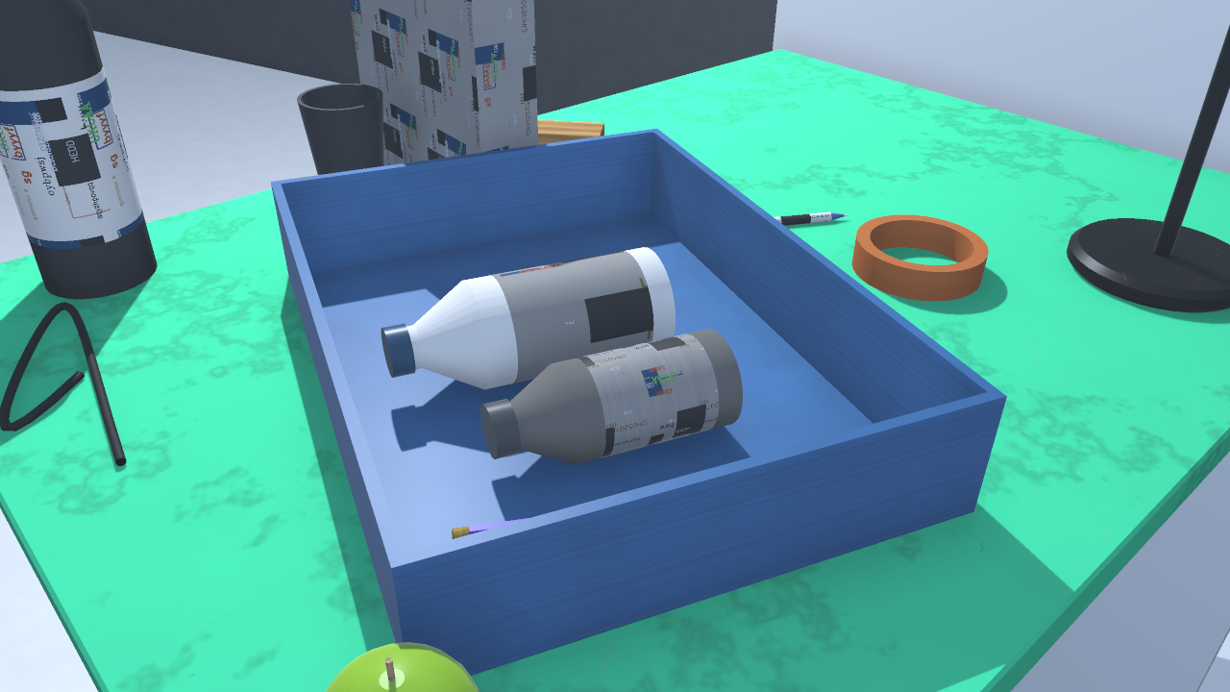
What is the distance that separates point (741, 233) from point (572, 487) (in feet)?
0.801

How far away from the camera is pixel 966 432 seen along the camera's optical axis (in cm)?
47.0

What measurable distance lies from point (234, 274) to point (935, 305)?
51.5 centimetres

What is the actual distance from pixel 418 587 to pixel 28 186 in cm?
45.3

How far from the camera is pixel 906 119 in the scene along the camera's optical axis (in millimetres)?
1025

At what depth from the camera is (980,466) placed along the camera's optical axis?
0.490m

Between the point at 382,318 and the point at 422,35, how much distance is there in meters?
0.235

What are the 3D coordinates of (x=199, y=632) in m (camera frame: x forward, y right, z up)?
(0.434, -0.187, -0.129)

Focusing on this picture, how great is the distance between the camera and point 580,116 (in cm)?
101.9

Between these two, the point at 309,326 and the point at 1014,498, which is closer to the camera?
the point at 1014,498

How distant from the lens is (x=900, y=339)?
0.526 meters

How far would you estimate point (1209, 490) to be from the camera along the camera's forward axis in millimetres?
1031

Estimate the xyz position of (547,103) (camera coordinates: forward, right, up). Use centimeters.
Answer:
(337.6, -23.8, 85.1)

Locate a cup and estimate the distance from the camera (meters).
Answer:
[344,128], 0.746 meters

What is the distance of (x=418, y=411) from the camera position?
1.875 feet

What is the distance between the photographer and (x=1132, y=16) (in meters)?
0.923

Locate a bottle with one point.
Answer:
(536,319)

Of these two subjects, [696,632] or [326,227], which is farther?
[326,227]

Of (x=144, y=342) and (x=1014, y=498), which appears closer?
(x=1014, y=498)
